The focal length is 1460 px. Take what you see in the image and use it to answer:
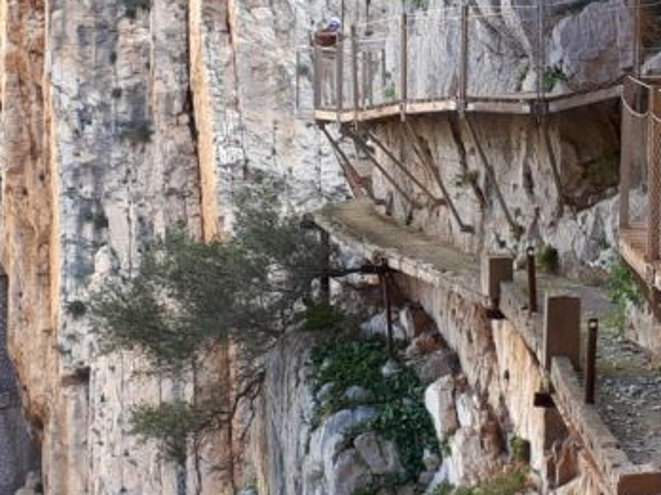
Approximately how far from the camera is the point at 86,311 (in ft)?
85.6

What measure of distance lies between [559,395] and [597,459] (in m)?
1.46

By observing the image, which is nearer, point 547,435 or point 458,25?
point 547,435

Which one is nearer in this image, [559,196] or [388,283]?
[559,196]

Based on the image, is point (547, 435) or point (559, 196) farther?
point (559, 196)

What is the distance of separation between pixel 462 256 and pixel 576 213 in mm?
2399

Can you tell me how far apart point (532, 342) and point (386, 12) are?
453 inches

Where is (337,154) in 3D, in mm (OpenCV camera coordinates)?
(118, -1394, 22057)

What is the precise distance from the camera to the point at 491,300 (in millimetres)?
12652

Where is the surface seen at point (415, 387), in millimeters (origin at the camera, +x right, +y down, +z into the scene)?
(961, 1584, 16531)

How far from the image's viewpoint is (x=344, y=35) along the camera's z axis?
1973 cm

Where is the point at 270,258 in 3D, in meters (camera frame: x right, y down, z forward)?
(-0.79, 0.15, 20.42)

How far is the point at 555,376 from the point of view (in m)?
9.82

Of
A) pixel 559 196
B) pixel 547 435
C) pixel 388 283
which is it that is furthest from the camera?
pixel 388 283

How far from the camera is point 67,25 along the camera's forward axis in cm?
2643

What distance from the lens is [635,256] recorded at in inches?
312

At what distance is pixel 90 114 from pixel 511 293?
51.1ft

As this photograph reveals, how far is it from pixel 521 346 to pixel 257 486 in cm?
978

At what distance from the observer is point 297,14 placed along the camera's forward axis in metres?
22.9

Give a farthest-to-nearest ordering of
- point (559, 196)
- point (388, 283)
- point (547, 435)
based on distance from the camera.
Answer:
point (388, 283)
point (559, 196)
point (547, 435)

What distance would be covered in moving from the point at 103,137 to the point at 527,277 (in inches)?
583

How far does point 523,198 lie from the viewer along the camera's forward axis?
48.8 feet

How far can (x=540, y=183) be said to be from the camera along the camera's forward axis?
14442 millimetres
